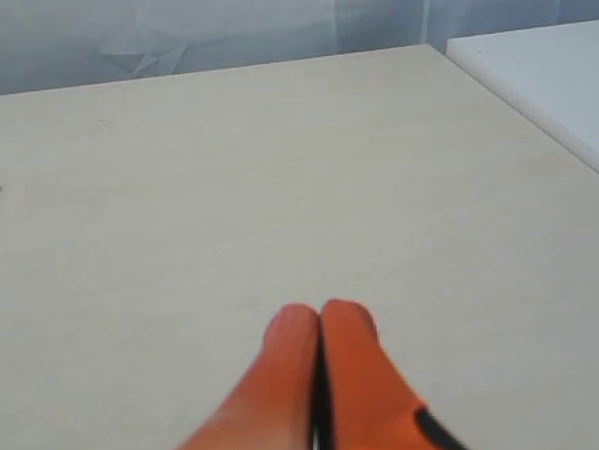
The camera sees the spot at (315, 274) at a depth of 368 millimeters.
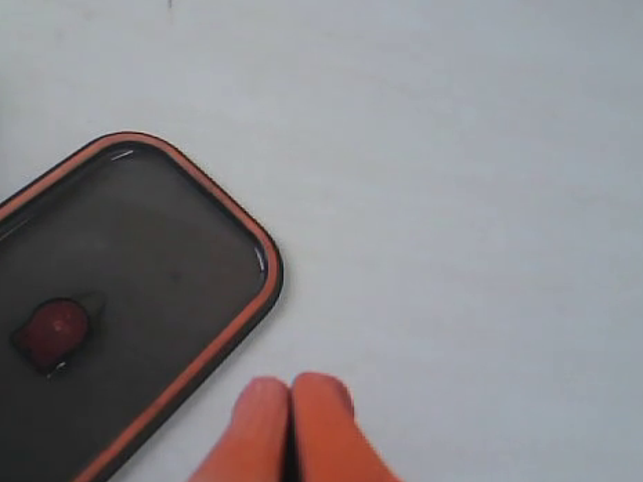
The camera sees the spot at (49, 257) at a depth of 379 millimeters.
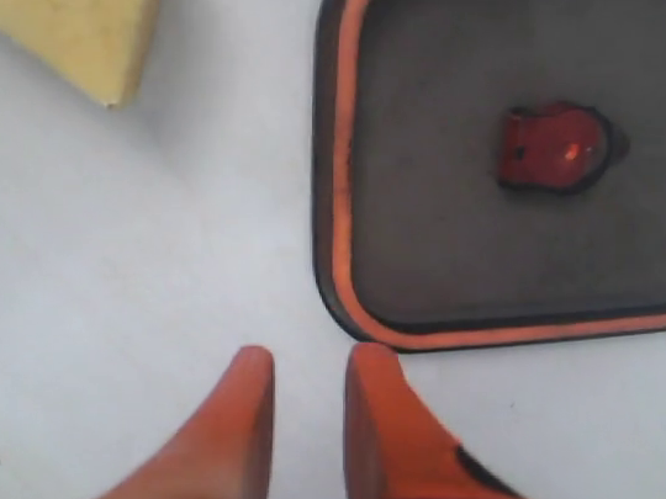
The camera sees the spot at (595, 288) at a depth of 247 millimeters.
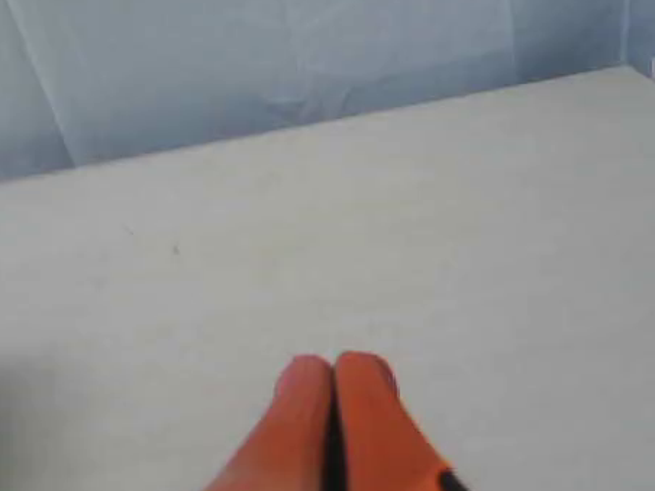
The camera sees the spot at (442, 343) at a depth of 367 millimeters.
